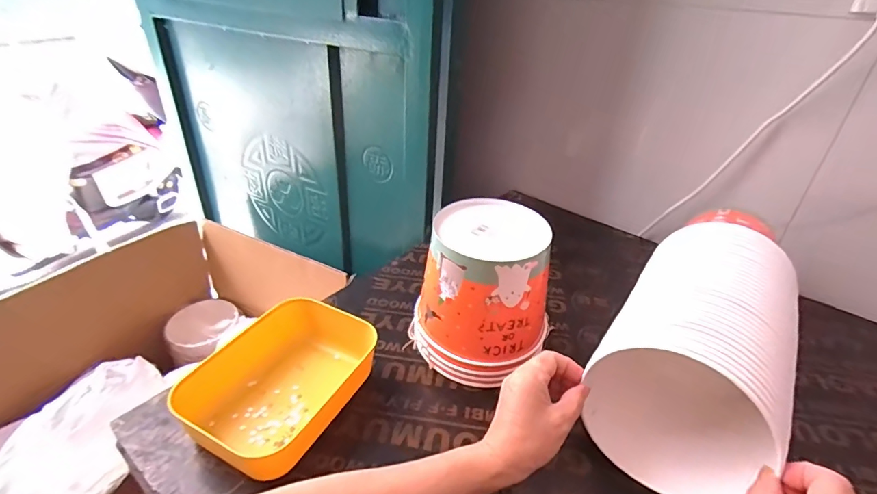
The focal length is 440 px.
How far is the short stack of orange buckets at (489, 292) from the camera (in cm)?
53.1
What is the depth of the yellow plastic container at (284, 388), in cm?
48.1
